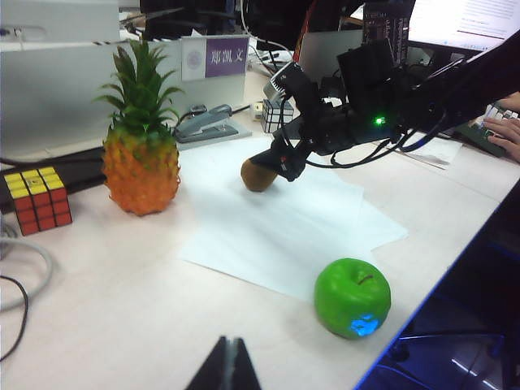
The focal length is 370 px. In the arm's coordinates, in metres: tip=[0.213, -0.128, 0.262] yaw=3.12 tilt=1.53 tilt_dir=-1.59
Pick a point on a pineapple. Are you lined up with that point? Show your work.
Pineapple: pixel (140, 162)
Going straight down, the gripper lands: below the image
Offset right in the image ≈ -0.149 m
Offset up in the image ≈ 0.359 m
Image right, in the arm's axes = (cos(yaw), sin(yaw)) = (cos(3.12), sin(3.12)) = (-1.000, 0.022)
Image up, in the arm's axes = (-sin(yaw), cos(yaw)) = (-0.022, -1.000)
Move = offset right * image right + offset up * image up = -0.149 * (-1.000, 0.022) + 0.359 * (-0.022, -1.000) = (0.141, -0.362) m
Target = tip + move = (0.213, -0.128) + (0.141, -0.362) = (0.354, -0.490) m
Length of the move = sqrt(0.141^2 + (-0.362)^2) = 0.388 m
Lined up (within 0.02 m)? 0.388 >= 0.02, so no
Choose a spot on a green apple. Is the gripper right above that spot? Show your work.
Green apple: pixel (351, 296)
Going straight down, the gripper lands: below the image
Offset right in the image ≈ 0.102 m
Offset up in the image ≈ 0.199 m
Image right, in the arm's axes = (cos(yaw), sin(yaw)) = (cos(3.12), sin(3.12)) = (-1.000, 0.022)
Image up, in the arm's axes = (-sin(yaw), cos(yaw)) = (-0.022, -1.000)
Move = offset right * image right + offset up * image up = 0.102 * (-1.000, 0.022) + 0.199 * (-0.022, -1.000) = (-0.106, -0.197) m
Target = tip + move = (0.213, -0.128) + (-0.106, -0.197) = (0.107, -0.325) m
Length of the move = sqrt((-0.106)^2 + (-0.197)^2) = 0.224 m
Lined up (within 0.02 m)? 0.224 >= 0.02, so no
